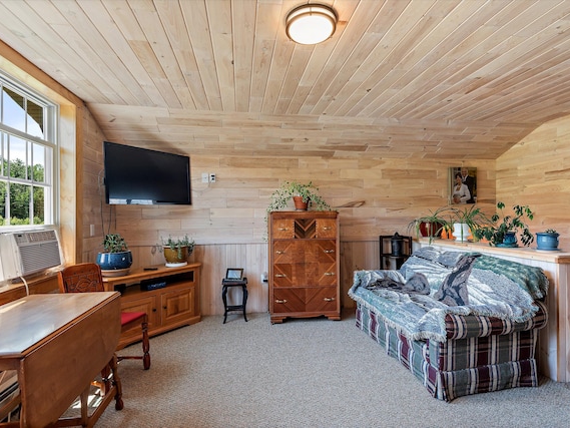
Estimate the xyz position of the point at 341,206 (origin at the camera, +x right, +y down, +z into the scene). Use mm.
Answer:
(778, -96, 4044)

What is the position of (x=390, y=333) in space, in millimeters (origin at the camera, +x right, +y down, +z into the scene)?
(940, 1064, 2607)

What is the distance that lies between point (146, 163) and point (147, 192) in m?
0.32

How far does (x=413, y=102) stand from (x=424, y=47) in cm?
101

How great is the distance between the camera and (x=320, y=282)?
3502 millimetres

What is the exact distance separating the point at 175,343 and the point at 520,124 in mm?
4660

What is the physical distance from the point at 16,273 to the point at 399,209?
4123mm

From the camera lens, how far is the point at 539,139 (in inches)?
143

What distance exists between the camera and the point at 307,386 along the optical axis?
7.06ft

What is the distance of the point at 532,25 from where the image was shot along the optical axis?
1.72 m

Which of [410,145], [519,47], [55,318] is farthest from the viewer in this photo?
[410,145]

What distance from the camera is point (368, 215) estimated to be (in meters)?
4.11

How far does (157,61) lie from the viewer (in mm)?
2093

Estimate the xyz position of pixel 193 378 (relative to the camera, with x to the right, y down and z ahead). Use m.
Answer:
(-0.71, 1.28, 2.27)

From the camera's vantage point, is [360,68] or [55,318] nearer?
[55,318]

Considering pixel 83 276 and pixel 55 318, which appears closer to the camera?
pixel 55 318

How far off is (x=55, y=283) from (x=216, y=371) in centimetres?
152

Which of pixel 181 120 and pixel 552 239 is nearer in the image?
pixel 552 239

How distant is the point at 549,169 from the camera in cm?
352

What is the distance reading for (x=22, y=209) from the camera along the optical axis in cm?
228

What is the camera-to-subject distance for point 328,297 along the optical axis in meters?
3.51

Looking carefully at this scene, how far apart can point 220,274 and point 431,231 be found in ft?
9.03

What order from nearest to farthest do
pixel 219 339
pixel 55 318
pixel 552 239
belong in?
pixel 55 318 < pixel 552 239 < pixel 219 339
